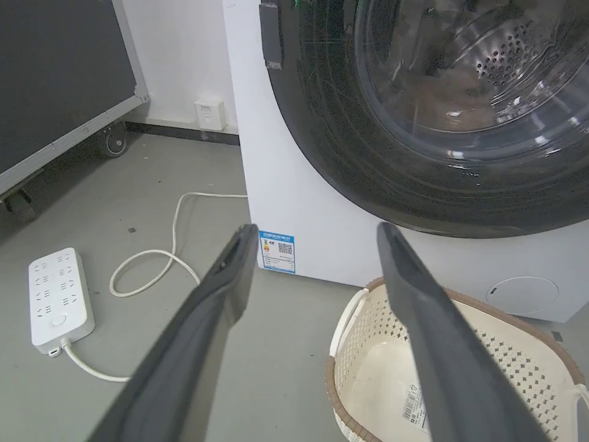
Prompt: From this vantage point, how far off is pixel (276, 78)? Roughly is fine.
Response: Somewhere near 347 mm.

Prompt: How far into the scene is pixel (495, 141), counting from the camera? Roughly is fine.
Response: It's 389 mm away.

Prompt: How distant is pixel (112, 353) from pixel (135, 124)? Roughly is fine.
Response: ~954 mm

